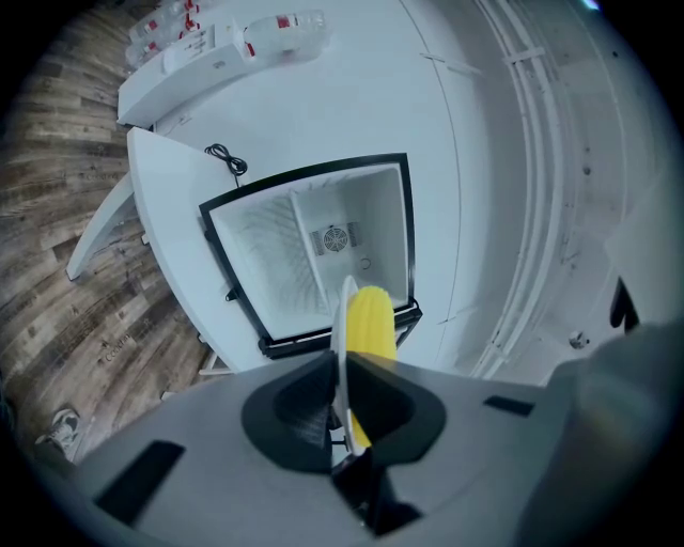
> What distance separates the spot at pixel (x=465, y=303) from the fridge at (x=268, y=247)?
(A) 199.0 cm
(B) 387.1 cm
A
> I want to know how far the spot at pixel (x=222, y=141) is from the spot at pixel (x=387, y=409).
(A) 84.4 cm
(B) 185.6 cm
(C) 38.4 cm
A
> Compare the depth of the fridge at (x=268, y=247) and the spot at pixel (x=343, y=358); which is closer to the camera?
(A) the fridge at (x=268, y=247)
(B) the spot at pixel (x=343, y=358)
B
